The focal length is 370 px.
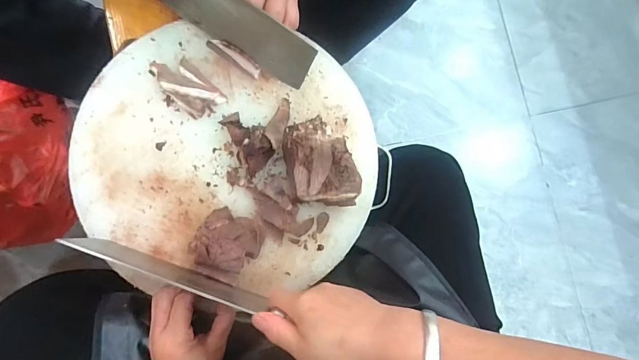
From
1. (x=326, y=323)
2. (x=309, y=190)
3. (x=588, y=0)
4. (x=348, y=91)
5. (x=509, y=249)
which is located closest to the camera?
(x=326, y=323)

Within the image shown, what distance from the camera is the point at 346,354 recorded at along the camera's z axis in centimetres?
27.8

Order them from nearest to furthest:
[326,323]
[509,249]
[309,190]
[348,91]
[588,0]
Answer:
[326,323] < [309,190] < [348,91] < [509,249] < [588,0]

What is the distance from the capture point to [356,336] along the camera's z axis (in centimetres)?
28.0

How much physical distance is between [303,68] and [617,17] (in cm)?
105.4

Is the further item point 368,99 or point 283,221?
point 368,99

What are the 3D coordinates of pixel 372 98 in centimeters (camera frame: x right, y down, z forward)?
(13.8, -21.3, 95.7)

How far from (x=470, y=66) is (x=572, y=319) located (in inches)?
27.27

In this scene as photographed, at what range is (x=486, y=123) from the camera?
96.5 cm

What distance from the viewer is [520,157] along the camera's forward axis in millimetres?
974

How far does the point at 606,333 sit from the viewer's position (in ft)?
2.973

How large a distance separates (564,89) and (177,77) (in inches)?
39.30

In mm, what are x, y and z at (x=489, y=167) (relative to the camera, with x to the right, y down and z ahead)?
(449, -33, 969)

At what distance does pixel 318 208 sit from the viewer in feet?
1.485

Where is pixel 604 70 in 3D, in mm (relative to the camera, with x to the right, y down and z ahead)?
(768, -295, 986)

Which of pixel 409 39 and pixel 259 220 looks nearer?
pixel 259 220

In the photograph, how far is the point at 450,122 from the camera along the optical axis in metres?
0.963

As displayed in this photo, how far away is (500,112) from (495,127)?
43 mm

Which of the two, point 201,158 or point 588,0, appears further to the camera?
point 588,0

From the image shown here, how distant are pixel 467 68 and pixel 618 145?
449 millimetres

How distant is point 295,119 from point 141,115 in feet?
0.612

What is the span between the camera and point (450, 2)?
100.0 centimetres

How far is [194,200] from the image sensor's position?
440 millimetres
